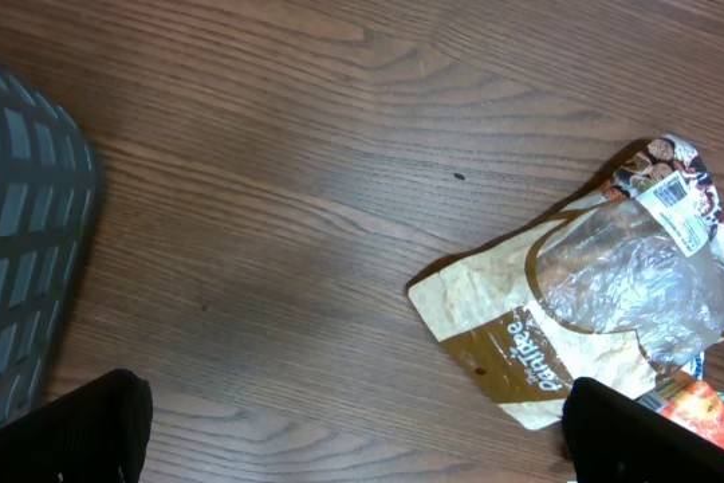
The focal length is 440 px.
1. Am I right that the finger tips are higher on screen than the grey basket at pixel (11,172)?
no
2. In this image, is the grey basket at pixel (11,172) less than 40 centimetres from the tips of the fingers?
yes
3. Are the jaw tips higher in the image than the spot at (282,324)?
no
